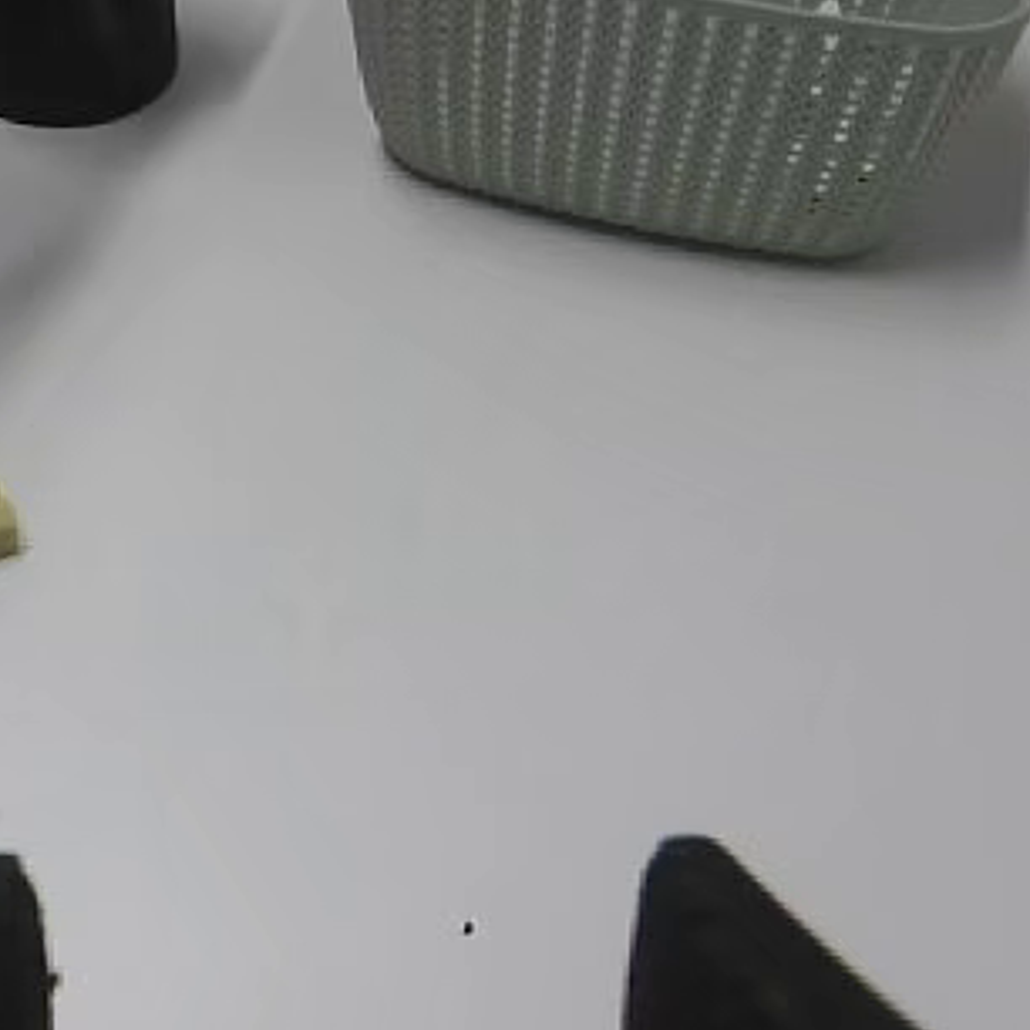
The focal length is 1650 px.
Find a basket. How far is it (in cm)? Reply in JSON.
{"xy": [711, 65], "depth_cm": 45.4}
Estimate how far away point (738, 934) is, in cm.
10.3
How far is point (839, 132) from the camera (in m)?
0.462
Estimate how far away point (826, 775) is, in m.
0.391
